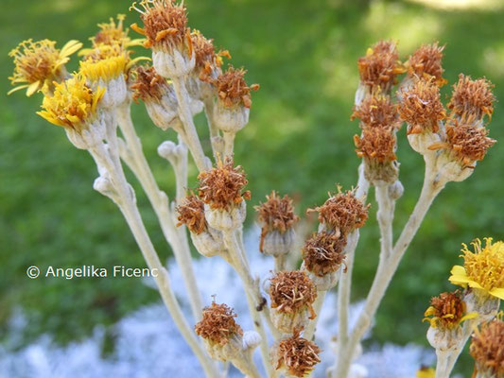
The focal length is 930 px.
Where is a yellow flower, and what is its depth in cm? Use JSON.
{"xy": [40, 63], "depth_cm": 20.4}
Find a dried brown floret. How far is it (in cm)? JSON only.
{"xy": [466, 142], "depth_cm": 17.8}
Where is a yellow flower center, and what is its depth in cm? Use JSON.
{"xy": [72, 104], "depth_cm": 18.3}
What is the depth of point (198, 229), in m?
0.181
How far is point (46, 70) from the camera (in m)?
0.206
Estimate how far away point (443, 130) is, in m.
0.184
